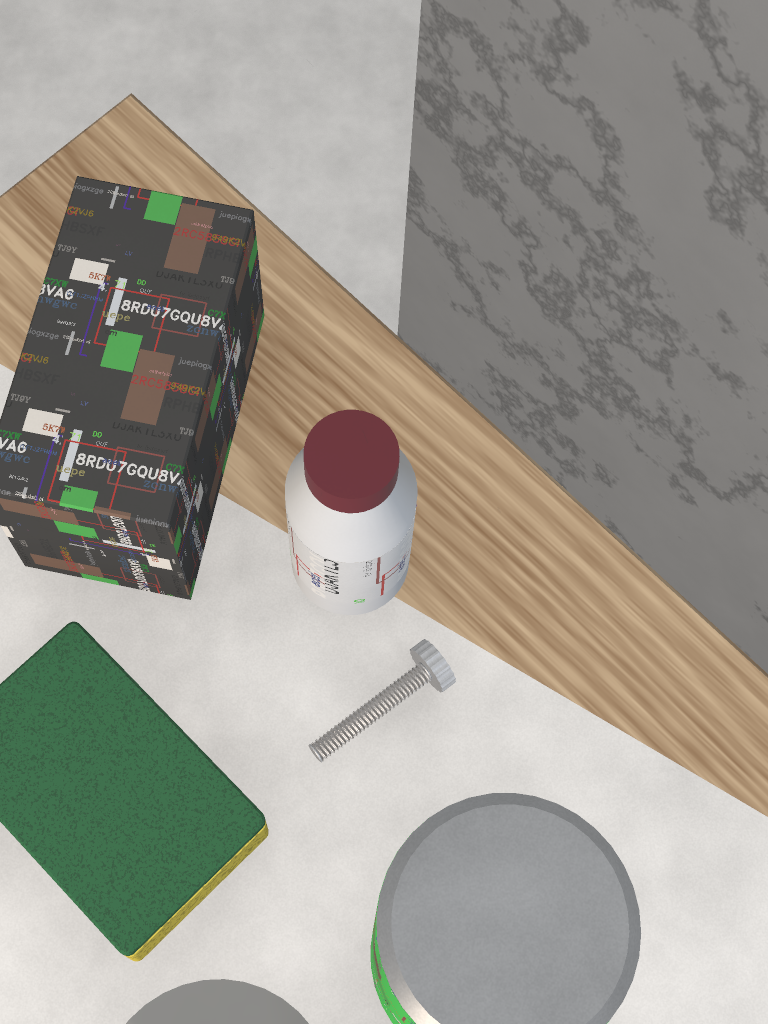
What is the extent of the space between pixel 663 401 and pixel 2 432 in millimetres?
510

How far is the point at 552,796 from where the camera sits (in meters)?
0.56

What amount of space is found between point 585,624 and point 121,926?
197mm

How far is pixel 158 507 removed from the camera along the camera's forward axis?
50.7 cm

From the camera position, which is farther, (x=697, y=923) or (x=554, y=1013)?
(x=697, y=923)

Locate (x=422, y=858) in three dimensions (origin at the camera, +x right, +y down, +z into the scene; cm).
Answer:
(1.1, 9.7, 44.2)

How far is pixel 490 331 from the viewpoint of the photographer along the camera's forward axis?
3.448 feet

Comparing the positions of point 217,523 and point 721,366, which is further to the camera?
point 721,366

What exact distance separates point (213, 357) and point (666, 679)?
202 millimetres

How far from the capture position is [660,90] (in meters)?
0.72

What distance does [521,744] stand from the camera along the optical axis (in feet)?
1.85

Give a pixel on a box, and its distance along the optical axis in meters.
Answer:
[130,387], 0.521 meters

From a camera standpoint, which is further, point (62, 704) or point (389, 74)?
point (389, 74)

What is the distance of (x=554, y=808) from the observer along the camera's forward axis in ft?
1.48

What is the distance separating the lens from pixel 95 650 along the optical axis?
1.779ft

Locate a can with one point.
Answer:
(505,919)

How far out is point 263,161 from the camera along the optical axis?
1.66 m

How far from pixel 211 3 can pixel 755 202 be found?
114.6cm

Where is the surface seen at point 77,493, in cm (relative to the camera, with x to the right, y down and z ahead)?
(-9.9, -0.6, 50.8)
